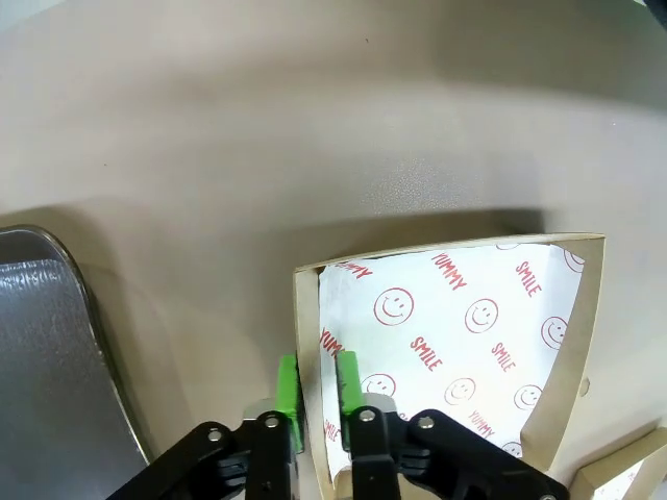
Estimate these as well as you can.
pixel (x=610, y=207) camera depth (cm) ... 17
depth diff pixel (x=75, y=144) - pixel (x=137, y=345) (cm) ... -3
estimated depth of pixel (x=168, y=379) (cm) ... 17
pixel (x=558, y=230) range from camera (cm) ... 17
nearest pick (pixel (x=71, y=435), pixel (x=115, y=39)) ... pixel (x=115, y=39)
